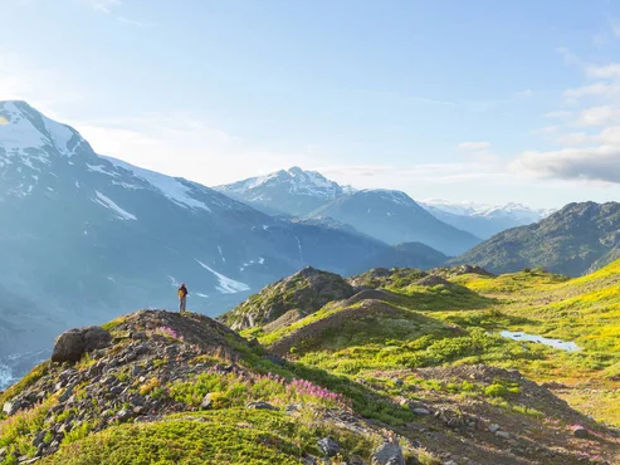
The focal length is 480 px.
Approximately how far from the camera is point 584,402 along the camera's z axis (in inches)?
1135

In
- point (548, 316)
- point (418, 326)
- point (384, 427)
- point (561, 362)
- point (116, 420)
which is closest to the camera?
point (116, 420)

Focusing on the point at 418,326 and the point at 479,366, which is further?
the point at 418,326

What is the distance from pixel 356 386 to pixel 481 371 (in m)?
10.3

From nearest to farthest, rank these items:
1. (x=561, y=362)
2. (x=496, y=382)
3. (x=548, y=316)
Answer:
(x=496, y=382), (x=561, y=362), (x=548, y=316)

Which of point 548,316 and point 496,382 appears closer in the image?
point 496,382

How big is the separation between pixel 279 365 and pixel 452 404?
8.00 m

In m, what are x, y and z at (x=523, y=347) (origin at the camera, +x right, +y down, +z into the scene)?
(20.03, 10.83, 44.12)

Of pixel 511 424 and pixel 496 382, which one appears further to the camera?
pixel 496 382

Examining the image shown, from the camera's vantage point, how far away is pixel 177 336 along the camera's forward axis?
20.3m

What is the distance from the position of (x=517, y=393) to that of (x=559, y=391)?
10.0 metres

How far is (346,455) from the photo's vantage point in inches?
392

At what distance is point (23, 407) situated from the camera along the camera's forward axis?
17.1 m

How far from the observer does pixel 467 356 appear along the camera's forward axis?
135 ft

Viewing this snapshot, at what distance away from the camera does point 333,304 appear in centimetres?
6859

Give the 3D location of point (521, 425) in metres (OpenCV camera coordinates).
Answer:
(8.63, 7.90, 19.23)

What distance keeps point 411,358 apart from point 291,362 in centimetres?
1843

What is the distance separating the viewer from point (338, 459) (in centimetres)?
963

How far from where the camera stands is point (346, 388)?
66.5 feet

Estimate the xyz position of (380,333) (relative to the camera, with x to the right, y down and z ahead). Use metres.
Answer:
(7.21, 10.39, 48.65)

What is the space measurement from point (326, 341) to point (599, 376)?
23.6m

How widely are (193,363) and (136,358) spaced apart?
2792 mm

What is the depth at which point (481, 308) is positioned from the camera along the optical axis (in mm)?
77086
